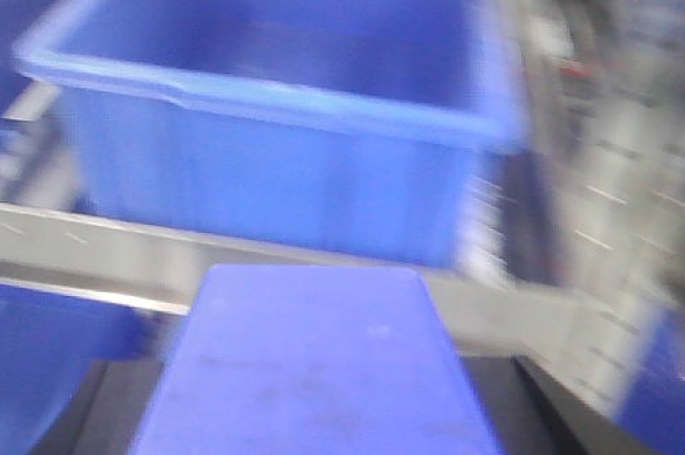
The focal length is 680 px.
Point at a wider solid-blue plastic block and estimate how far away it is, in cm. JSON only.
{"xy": [312, 395], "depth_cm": 8.3}
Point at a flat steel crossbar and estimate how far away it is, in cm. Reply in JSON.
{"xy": [8, 236], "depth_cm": 58.8}
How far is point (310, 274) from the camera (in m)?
0.113
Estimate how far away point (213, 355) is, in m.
0.091
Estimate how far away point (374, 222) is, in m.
0.535
